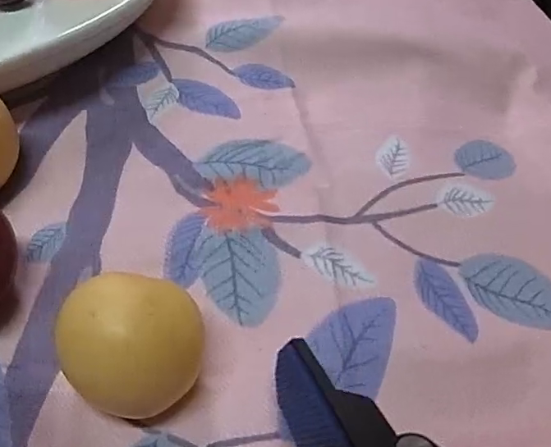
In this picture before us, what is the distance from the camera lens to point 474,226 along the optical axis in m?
0.18

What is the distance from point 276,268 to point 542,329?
0.10 metres

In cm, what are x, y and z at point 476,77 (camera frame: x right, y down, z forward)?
(10.7, -7.2, 23.8)

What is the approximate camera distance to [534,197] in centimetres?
19.2

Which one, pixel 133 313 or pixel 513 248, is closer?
pixel 133 313

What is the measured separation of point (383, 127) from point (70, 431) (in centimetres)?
16.4

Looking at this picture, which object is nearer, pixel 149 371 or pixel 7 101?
pixel 149 371

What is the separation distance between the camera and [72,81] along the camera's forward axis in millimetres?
214

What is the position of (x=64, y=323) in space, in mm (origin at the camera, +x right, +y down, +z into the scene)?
(-52, 26, 118)

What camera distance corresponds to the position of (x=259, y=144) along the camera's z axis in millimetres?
196

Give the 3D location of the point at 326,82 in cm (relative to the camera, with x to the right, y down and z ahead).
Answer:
(2.5, -6.3, 22.5)

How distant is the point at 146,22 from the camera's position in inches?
9.52

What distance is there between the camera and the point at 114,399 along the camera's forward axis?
4.50 inches

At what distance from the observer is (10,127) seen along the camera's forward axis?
16.0 centimetres

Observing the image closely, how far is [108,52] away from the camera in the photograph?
22.9cm

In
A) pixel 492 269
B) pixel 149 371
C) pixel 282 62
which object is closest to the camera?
pixel 149 371

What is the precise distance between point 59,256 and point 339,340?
0.09 metres

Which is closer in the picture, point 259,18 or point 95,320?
point 95,320

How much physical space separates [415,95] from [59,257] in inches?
6.67

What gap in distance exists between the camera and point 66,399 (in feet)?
0.42

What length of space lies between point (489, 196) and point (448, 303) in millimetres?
55

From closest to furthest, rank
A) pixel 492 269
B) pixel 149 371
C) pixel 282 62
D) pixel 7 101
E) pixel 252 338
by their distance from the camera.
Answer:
pixel 149 371, pixel 252 338, pixel 492 269, pixel 7 101, pixel 282 62

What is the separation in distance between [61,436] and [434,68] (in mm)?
225
